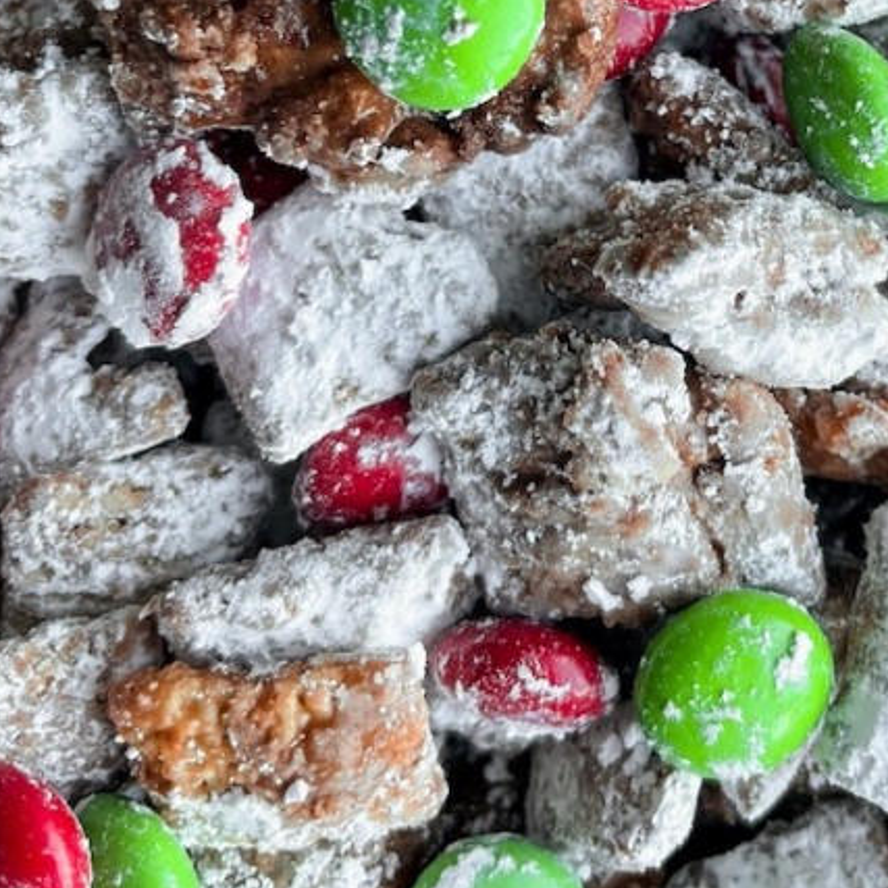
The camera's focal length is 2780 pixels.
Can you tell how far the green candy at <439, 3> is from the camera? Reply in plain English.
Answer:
It's roughly 17.1 cm from the lens.
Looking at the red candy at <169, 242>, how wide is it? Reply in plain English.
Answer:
Around 1.3 cm, I'd say.
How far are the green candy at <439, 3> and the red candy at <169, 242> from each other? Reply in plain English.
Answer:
About 2.5 cm apart.
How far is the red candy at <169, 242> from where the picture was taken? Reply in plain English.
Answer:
Looks like 17.9 cm.
